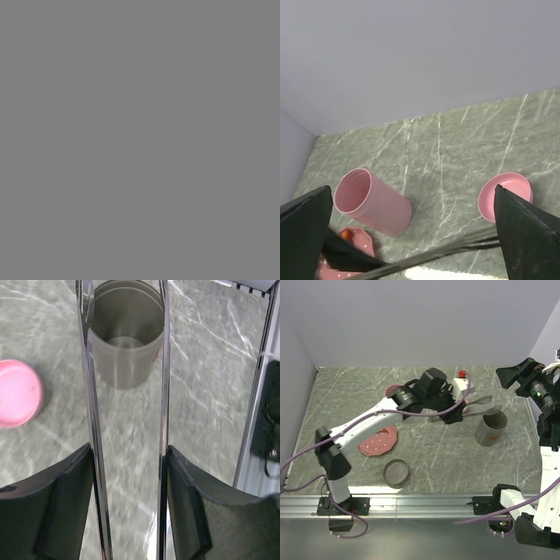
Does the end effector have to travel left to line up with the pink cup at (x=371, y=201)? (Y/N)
Y

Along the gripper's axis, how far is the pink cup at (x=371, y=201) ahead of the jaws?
It's 8.7 inches.

